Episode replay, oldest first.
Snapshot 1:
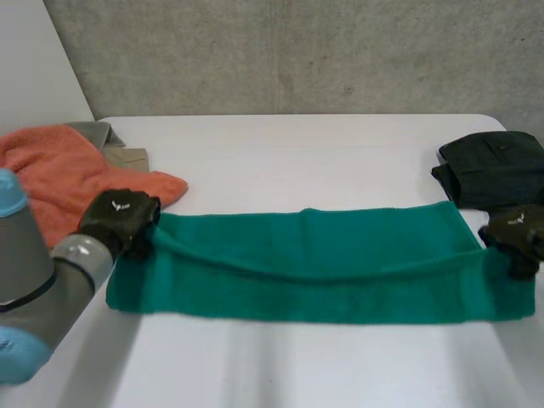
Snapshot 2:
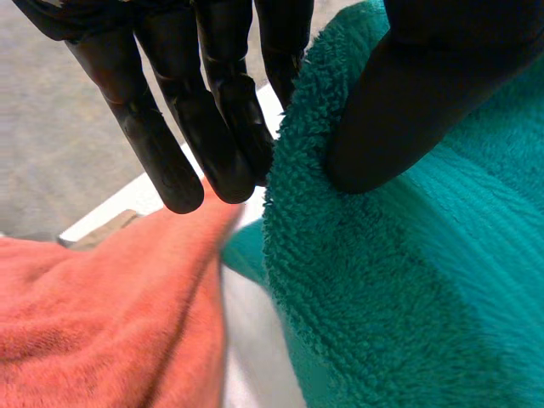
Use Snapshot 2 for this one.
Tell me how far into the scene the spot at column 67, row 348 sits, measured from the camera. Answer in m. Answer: About 0.202 m
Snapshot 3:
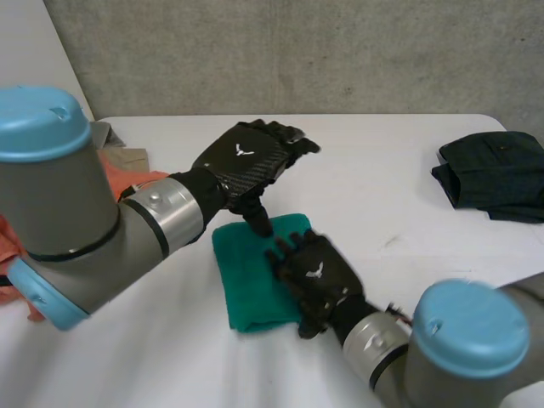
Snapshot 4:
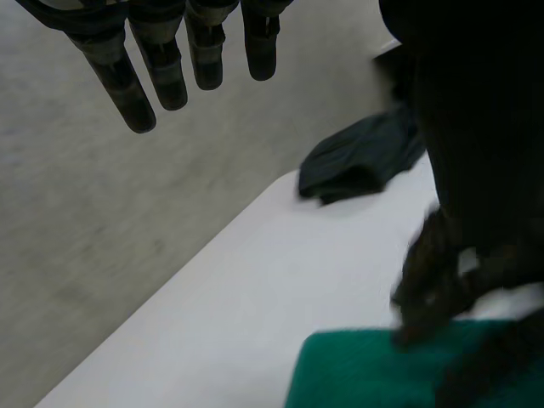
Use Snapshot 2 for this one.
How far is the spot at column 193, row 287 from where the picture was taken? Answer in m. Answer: About 0.237 m
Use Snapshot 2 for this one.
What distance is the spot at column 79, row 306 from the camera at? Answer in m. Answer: About 0.241 m
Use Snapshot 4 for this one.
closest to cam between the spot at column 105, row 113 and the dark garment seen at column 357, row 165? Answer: The dark garment seen at column 357, row 165
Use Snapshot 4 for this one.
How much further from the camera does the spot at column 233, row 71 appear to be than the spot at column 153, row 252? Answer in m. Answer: About 0.246 m
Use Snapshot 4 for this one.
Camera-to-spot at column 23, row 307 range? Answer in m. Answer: About 0.526 m
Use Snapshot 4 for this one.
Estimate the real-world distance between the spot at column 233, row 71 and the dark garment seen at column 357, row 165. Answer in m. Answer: About 0.552 m
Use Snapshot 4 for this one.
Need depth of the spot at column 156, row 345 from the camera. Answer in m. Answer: About 0.482 m
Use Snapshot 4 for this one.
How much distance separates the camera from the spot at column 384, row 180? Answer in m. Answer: About 0.543 m
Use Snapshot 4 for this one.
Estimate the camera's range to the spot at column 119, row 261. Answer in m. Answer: About 0.643 m
